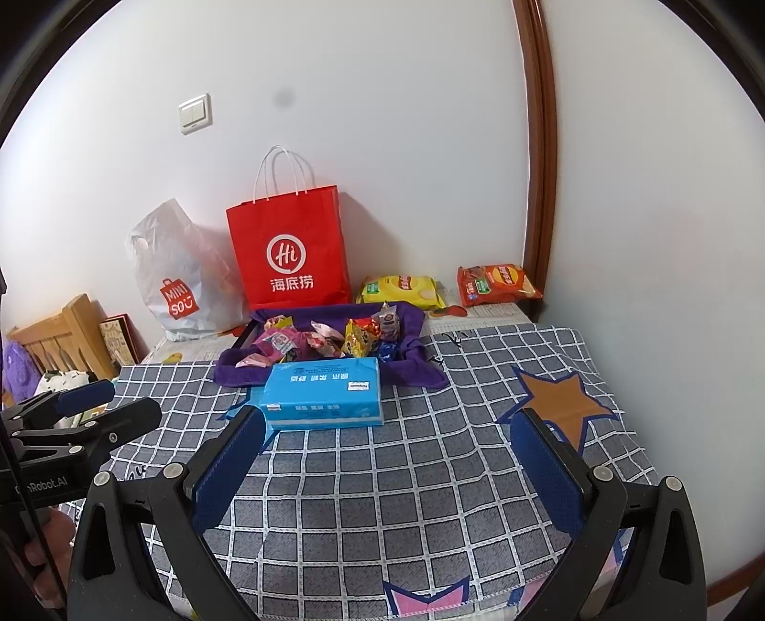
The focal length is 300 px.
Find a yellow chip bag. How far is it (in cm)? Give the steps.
Pixel: (402, 290)
Edge pixels: (362, 285), (440, 295)
Size in the image = sqrt((440 - 362)^2 + (295 - 285)^2) = 79 px
Real size ≈ 17.4 cm
Distance = focal length * real size / size in the image = 300 * 17.4 / 79 = 66.1 cm
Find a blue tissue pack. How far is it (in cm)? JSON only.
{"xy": [326, 390], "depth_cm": 35.6}
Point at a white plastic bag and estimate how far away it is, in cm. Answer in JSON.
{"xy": [182, 278], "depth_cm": 50.6}
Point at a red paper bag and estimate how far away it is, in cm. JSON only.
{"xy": [290, 249], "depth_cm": 55.5}
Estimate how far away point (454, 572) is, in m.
0.200
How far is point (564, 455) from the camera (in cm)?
7.2
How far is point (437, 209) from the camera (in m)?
0.641
